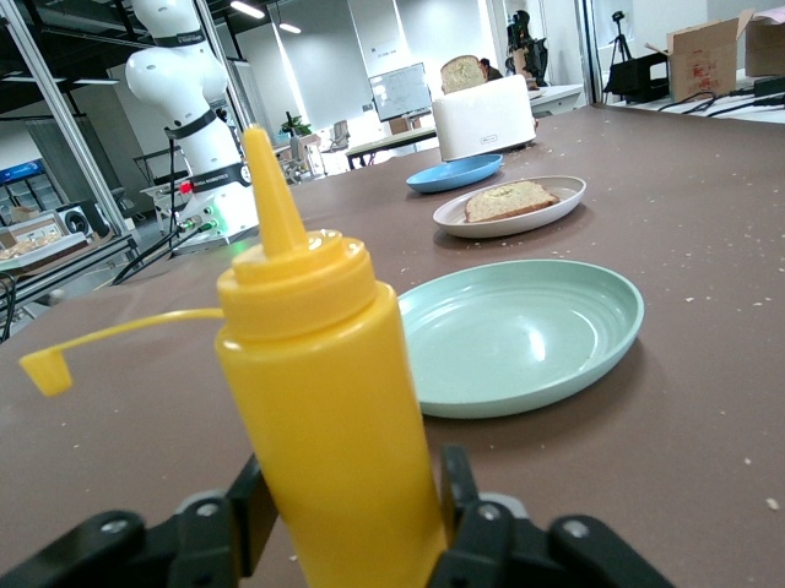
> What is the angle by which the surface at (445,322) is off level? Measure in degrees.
5
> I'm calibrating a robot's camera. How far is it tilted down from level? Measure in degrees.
21
